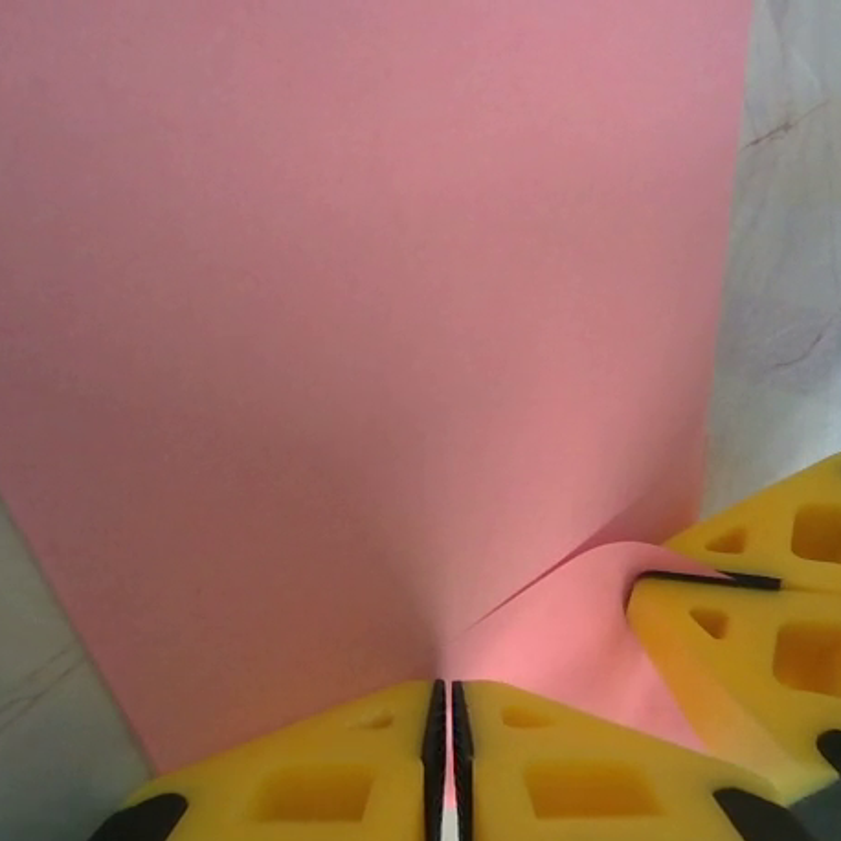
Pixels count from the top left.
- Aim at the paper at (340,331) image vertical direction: Up
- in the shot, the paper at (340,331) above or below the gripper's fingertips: Above
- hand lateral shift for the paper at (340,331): 1 cm left
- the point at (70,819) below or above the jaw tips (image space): Below
